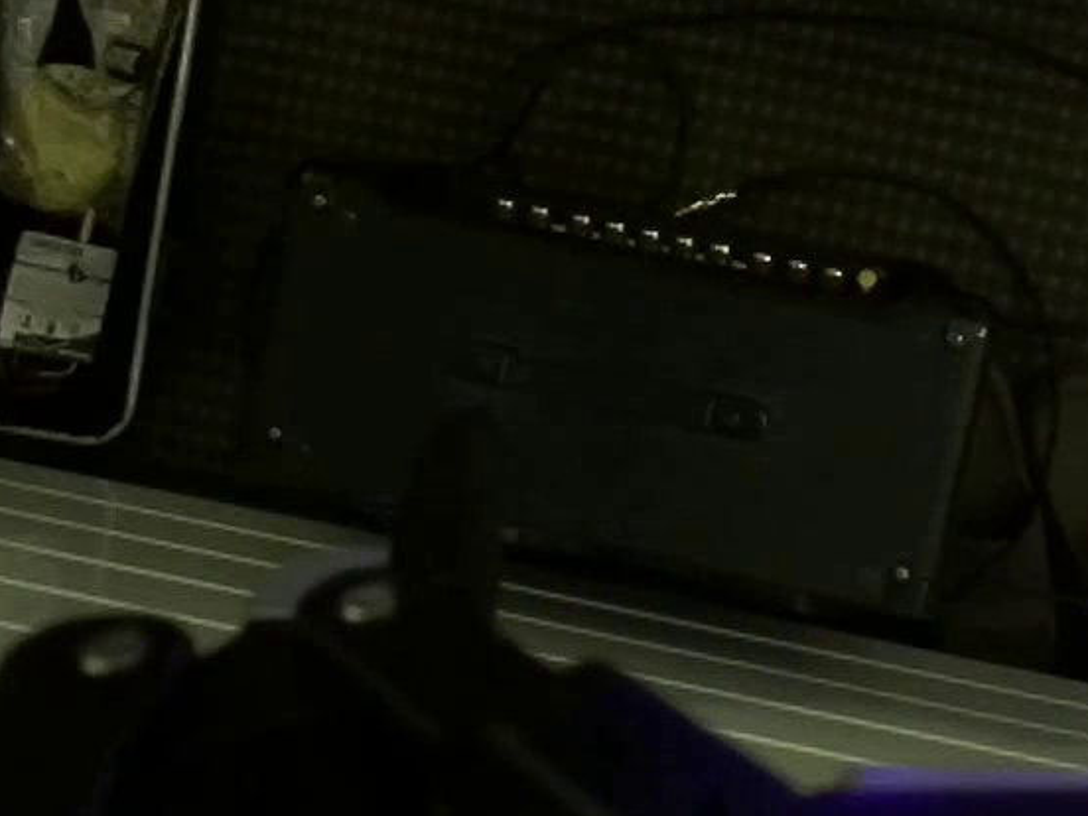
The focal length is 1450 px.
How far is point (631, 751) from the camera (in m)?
0.090
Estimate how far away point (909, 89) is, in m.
1.263
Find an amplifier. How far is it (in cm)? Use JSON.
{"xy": [722, 381], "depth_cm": 96.6}
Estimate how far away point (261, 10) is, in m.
1.293
